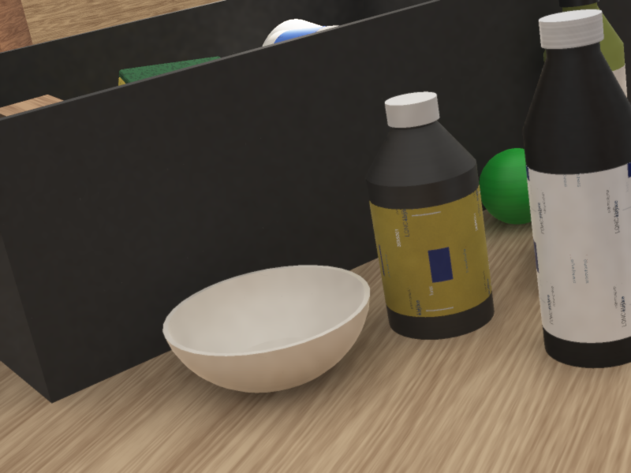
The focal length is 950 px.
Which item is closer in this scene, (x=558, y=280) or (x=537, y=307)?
(x=558, y=280)

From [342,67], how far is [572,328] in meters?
0.256

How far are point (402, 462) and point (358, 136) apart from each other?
0.287 m

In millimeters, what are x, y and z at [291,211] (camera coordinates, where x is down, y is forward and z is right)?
(-17, 650, -16)

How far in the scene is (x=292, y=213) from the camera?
0.651 m

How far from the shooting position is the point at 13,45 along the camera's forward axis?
1828mm

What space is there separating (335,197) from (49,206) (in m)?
0.208

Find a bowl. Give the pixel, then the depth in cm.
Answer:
(269, 324), 59.6 cm

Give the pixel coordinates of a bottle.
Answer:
[428, 225]

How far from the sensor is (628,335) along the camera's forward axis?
49.3cm

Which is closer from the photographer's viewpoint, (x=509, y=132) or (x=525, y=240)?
(x=525, y=240)

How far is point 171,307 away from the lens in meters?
0.608

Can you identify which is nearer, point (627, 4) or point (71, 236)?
point (71, 236)

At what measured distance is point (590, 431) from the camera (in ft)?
1.462

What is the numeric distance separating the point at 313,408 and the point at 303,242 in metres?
0.175

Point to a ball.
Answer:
(506, 187)

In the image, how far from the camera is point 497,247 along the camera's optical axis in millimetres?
682

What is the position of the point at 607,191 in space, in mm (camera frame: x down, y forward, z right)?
(-22, 466, 143)

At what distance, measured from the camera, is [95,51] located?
0.957m

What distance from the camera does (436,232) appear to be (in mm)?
539
